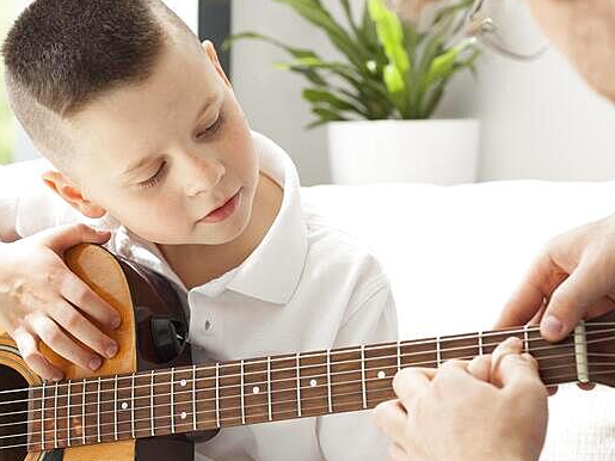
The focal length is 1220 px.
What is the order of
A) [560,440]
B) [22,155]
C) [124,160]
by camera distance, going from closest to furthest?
1. [124,160]
2. [560,440]
3. [22,155]

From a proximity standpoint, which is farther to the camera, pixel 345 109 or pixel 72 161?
pixel 345 109

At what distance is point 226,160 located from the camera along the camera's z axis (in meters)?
1.39

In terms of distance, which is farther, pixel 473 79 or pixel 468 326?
pixel 473 79

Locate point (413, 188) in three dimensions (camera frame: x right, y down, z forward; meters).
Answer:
(0.18, -0.07, 2.12)

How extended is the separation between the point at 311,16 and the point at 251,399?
170 centimetres

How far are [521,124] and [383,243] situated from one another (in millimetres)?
903

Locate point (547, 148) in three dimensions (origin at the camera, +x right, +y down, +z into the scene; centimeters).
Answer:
(52, -18, 270)

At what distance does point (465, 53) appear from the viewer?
282 cm

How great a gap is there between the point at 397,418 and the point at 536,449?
132 mm

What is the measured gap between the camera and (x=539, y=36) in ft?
8.61

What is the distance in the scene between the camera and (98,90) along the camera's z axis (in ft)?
4.53

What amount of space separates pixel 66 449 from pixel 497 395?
0.63 m

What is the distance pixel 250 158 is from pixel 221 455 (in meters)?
0.36

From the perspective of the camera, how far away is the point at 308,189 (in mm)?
2254

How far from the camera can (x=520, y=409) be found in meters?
0.96

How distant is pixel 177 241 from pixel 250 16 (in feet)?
5.77

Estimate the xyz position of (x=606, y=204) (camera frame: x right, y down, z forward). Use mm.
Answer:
(424, -36, 1781)

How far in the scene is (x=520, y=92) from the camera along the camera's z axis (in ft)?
9.03

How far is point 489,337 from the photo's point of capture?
44.8 inches

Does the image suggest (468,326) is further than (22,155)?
No

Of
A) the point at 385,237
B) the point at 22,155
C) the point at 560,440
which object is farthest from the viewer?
the point at 22,155

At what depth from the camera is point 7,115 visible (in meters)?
2.69
